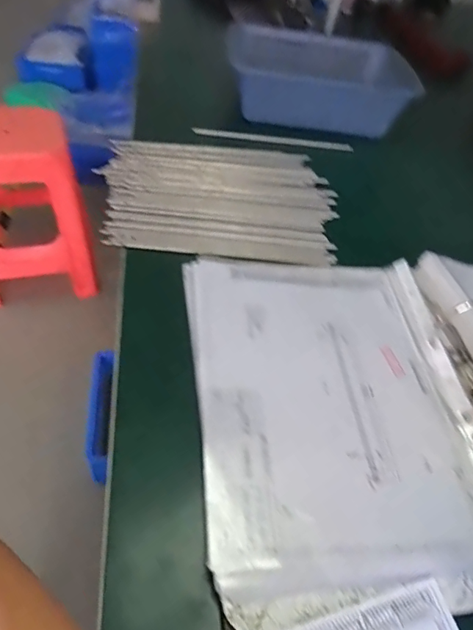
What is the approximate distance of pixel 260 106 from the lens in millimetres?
750

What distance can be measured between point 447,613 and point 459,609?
1.1 cm

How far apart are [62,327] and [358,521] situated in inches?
42.16

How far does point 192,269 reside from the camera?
1.629ft

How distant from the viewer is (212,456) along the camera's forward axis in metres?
0.356

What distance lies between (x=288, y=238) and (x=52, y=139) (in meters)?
0.967

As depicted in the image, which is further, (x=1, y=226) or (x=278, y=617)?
(x=1, y=226)

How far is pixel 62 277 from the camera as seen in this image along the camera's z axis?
1.354 metres

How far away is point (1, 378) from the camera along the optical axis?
3.821ft

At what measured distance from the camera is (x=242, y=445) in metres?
0.367

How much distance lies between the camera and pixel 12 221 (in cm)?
154.0

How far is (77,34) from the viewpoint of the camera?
226.7 centimetres

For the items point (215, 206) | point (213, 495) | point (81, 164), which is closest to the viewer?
point (213, 495)

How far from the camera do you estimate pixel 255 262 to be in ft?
1.735

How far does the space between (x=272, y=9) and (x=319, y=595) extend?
1298mm

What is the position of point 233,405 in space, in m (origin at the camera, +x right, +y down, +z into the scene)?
(-0.003, 0.074, 0.390)

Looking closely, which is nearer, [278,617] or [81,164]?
[278,617]

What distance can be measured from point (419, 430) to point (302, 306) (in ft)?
0.529

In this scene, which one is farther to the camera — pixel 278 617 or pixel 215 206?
pixel 215 206

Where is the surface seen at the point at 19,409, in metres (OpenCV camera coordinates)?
(-0.513, 0.223, 1.134)

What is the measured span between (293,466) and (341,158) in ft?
1.738

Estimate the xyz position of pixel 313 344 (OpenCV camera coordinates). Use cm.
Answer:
(7.2, 2.7, 45.3)

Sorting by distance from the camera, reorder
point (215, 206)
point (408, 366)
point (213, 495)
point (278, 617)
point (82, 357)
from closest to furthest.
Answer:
point (278, 617)
point (213, 495)
point (408, 366)
point (215, 206)
point (82, 357)
